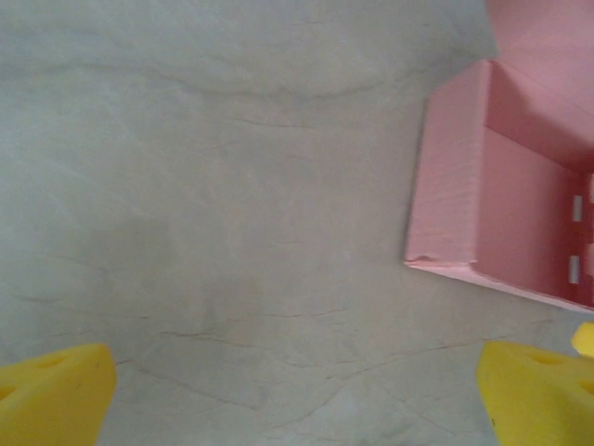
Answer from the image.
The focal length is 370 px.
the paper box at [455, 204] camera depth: 17 cm
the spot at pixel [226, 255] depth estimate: 16 cm
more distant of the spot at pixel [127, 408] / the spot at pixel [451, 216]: the spot at pixel [451, 216]
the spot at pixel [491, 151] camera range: 23 cm
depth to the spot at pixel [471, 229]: 16 cm
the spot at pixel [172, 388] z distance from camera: 15 cm
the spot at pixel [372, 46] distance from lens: 20 cm
